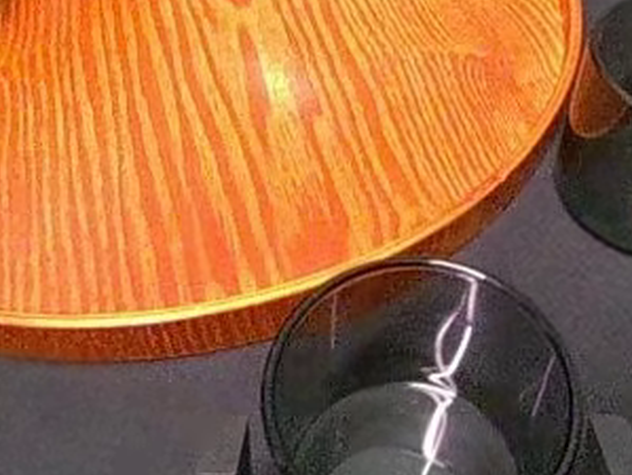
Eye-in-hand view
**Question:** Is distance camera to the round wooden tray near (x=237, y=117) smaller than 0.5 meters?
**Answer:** Yes

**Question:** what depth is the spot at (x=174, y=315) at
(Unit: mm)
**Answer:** 229 millimeters

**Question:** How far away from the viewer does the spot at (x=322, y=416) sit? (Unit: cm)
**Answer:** 22.5 centimeters

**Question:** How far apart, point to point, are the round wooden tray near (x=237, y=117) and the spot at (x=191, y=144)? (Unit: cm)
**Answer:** 2.0 centimeters

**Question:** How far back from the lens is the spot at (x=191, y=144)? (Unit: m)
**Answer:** 0.294 meters

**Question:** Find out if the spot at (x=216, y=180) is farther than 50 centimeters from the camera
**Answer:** No

